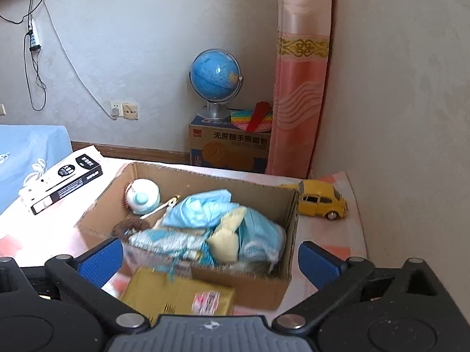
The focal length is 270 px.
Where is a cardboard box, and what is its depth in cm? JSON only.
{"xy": [75, 171], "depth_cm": 44.4}
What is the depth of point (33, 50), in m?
1.189
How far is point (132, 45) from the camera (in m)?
1.149
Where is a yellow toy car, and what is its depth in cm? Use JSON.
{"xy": [321, 199], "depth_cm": 36.2}
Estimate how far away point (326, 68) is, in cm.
71.5
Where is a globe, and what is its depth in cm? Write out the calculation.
Position in the image: (215, 71)
Opposite edges: (194, 89), (241, 76)
Size in the image = √((241 - 194)² + (89 - 76)²) = 49 px
Real size ≈ 19.2 cm
Depth = focal length × real size / size in the image = 270 × 19.2 / 49 = 105.8 cm
